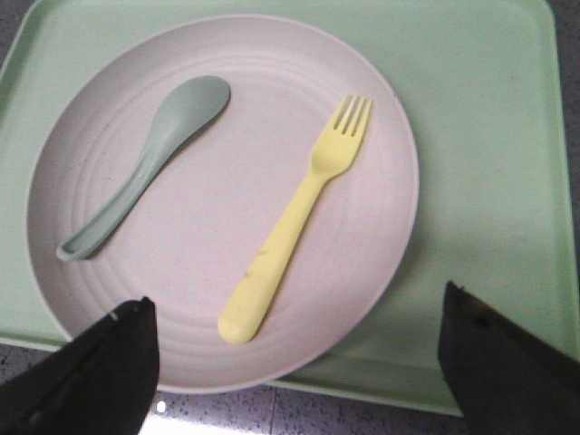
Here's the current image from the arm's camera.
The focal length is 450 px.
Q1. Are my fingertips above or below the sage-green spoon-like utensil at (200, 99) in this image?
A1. below

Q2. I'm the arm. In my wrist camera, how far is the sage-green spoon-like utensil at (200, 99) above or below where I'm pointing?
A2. up 3.5 cm

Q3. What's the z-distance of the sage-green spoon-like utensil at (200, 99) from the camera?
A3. 28.9 cm

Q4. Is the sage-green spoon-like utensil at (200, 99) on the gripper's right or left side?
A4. left

